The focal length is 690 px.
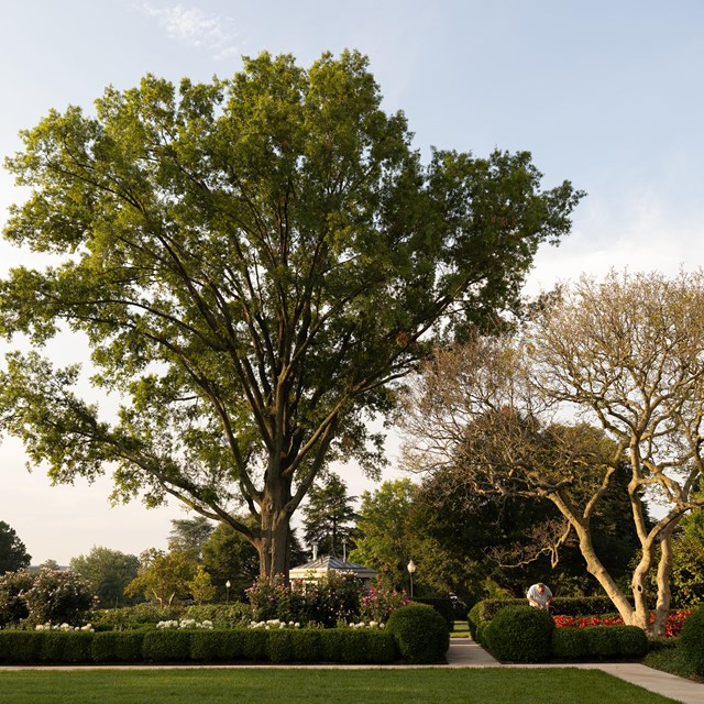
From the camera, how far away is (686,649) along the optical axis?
11.2m

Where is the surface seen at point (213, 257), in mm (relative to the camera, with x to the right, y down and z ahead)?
(-3835, -2613, 19156)

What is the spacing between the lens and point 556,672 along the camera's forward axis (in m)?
11.9

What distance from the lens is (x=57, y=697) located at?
30.5 ft

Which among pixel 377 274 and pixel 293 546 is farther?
pixel 293 546

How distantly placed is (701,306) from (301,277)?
9.64 metres

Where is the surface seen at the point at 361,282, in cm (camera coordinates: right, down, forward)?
(24, -178, 1753)

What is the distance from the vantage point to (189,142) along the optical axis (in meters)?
17.2

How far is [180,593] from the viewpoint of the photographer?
5497 cm

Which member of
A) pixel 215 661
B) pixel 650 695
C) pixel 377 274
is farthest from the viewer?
pixel 377 274

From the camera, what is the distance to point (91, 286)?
18562 mm

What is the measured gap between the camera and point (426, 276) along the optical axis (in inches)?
724

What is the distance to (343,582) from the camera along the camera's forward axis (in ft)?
58.9

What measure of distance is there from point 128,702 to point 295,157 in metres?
12.7

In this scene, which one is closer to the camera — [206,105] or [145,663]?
[145,663]

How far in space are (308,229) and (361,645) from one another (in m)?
9.59

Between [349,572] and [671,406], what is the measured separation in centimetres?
944

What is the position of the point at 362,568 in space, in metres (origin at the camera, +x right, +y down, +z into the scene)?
(0.61, 12.52, 39.94)

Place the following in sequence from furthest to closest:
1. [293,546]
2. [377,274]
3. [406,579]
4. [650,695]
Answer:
1. [293,546]
2. [406,579]
3. [377,274]
4. [650,695]

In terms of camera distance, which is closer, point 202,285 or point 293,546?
point 202,285

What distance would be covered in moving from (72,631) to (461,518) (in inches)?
898

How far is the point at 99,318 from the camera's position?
20.0 meters

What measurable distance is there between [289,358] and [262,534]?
16.6 ft
